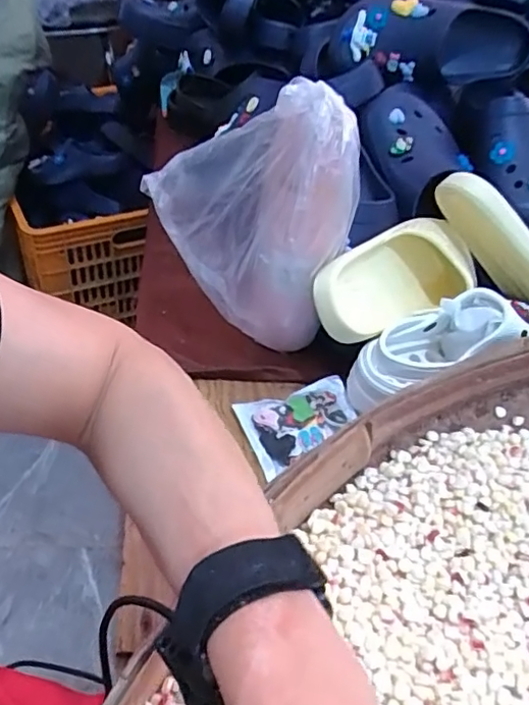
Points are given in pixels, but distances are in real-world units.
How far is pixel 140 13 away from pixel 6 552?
1.036 meters

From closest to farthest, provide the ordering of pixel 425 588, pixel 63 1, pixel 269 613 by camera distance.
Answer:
pixel 269 613, pixel 425 588, pixel 63 1

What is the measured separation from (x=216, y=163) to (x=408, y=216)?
0.247m

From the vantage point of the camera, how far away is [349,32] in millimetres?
789

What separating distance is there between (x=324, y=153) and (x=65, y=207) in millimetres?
1108

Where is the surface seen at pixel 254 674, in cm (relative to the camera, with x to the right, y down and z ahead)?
(-0.3, 10.6, 18.9)

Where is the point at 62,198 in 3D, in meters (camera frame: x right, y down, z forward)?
(-0.499, -0.381, 1.419)

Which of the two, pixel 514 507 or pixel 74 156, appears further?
pixel 74 156

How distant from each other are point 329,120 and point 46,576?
3.104 feet

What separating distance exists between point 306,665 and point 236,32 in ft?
3.348

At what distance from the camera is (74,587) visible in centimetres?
104.7

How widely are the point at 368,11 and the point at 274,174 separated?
1.373 ft

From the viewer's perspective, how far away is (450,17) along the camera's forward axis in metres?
0.807

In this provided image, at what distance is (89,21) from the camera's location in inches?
71.91

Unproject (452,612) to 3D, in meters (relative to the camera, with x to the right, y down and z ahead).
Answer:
(0.126, 0.176, 0.399)

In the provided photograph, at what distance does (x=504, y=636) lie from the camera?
391mm

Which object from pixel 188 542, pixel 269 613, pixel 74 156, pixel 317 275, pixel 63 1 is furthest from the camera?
pixel 63 1

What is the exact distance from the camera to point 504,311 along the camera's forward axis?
545mm

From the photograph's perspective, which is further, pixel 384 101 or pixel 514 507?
pixel 384 101

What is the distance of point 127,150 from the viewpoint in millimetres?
1425

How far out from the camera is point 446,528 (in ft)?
1.450

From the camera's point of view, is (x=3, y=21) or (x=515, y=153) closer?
(x=515, y=153)

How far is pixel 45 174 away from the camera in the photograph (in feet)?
4.635
